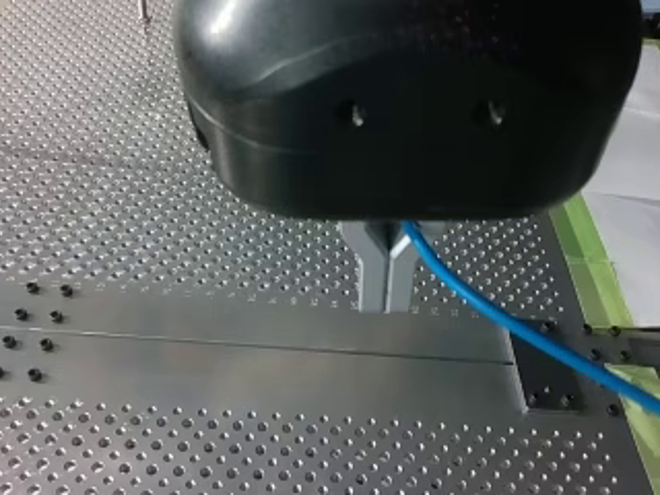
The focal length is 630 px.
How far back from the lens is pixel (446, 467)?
501 millimeters

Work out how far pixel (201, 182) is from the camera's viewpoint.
705 millimeters

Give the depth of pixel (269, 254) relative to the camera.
641 millimeters

